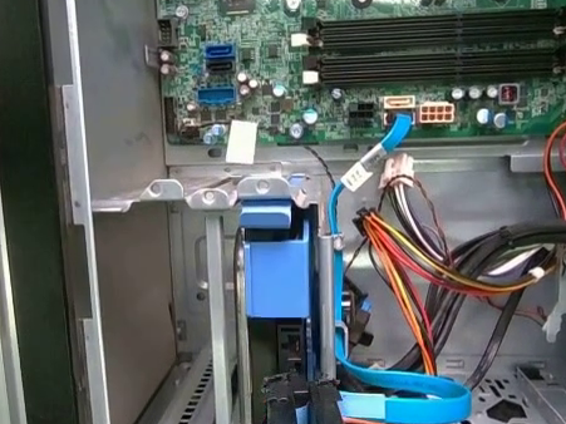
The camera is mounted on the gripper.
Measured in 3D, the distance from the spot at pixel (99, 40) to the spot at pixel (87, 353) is 0.143 m.
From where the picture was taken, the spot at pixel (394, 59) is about 0.286 m away.
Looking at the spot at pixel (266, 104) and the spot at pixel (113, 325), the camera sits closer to the spot at pixel (113, 325).
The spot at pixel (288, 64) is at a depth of 0.296 m.
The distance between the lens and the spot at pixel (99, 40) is 0.227 m.
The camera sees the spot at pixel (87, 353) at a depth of 0.167 m.
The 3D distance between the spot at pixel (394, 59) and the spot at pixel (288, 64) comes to 0.062 m.
